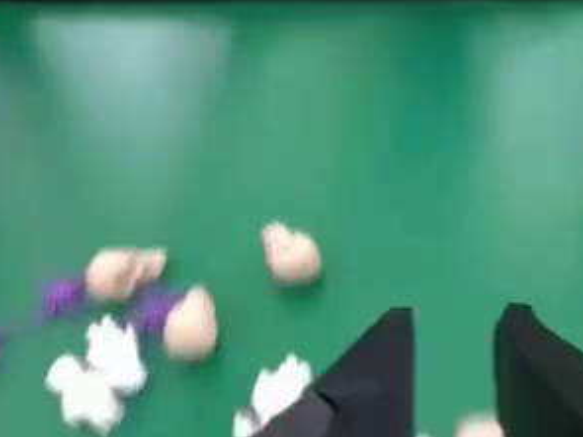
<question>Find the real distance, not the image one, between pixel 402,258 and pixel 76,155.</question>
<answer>0.205 meters</answer>
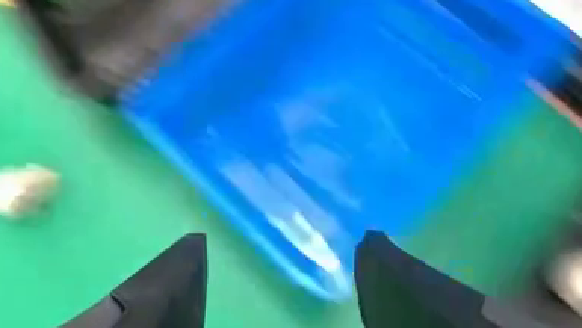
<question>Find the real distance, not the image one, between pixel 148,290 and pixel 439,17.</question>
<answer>0.236 meters</answer>
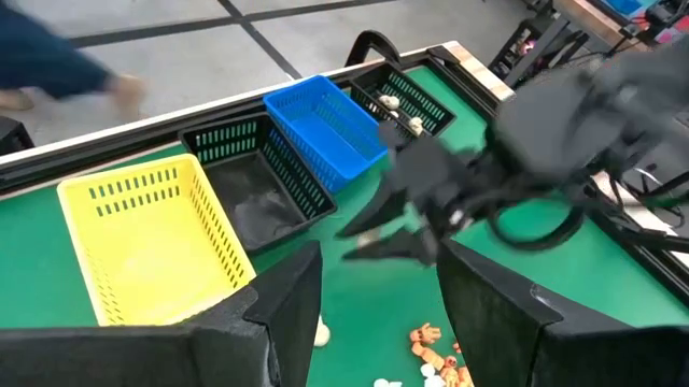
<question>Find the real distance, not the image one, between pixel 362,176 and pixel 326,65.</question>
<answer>1.832 meters</answer>
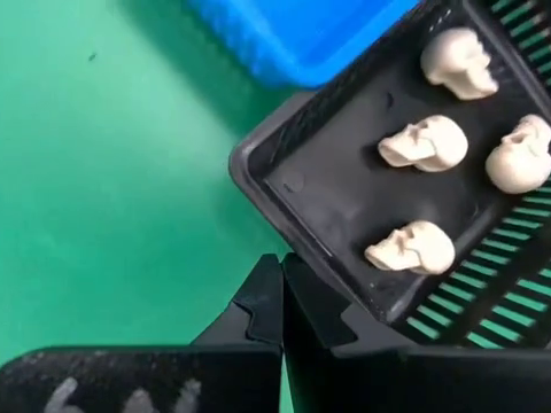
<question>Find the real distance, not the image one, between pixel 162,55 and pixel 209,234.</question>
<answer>0.071 meters</answer>
